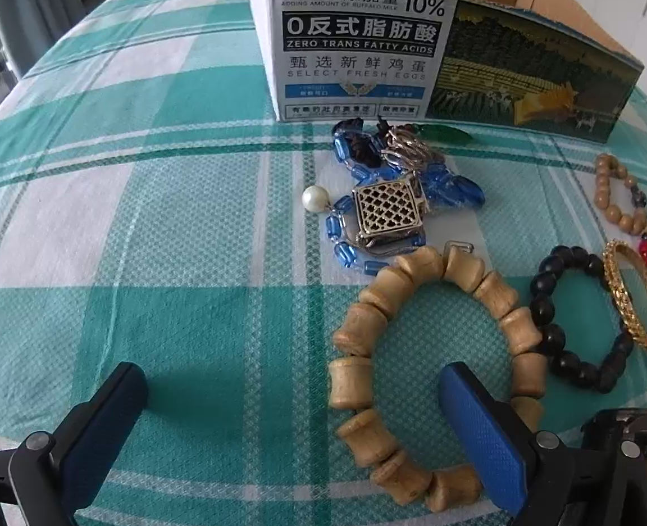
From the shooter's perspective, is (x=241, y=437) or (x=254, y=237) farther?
(x=254, y=237)

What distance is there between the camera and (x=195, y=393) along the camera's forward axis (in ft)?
0.34

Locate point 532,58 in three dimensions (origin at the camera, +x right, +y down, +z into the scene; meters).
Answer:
(0.123, -0.116, 0.147)

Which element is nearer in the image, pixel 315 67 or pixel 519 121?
pixel 315 67

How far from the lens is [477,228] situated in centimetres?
15.0

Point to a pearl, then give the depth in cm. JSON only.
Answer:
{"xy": [314, 198], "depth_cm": 14.2}

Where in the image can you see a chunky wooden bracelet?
(350, 344)

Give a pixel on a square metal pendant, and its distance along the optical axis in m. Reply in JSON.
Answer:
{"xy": [386, 209], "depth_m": 0.135}

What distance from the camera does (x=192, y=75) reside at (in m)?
0.21

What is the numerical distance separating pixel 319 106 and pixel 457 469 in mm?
177

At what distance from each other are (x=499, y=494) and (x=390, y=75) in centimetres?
18.1

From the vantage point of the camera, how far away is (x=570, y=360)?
0.11 metres

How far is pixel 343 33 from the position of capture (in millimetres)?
137

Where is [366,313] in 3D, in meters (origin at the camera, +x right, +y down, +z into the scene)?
(0.014, 0.016, 0.113)

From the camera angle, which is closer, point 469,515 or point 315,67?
point 469,515

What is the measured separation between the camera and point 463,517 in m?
0.09

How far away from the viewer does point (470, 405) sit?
0.09 meters

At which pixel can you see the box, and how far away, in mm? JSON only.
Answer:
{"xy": [350, 53], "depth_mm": 146}

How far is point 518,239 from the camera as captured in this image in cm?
14.9

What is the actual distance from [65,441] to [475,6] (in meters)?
0.23

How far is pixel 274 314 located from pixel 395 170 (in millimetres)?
81
